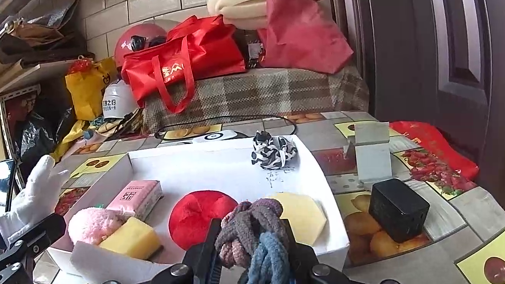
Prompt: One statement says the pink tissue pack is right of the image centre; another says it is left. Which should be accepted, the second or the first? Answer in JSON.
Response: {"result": "the second"}

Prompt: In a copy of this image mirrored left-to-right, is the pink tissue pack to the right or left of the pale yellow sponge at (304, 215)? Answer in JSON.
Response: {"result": "right"}

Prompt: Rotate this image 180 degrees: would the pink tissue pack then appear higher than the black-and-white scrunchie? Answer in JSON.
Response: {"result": "yes"}

